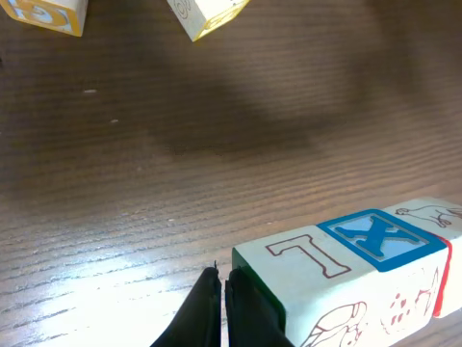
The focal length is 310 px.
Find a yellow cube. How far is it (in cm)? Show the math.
Position in the image: (60, 14)
Edges: (12, 18), (85, 18)
Span in the image = 85 - 12 = 73 px
Physical span ≈ 3.3 cm
Distance = focal length · physical span / span in the image = 310 · 3.3 / 73 = 14.0 cm
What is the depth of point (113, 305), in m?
0.157
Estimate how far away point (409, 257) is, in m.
0.090
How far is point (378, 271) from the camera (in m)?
0.085
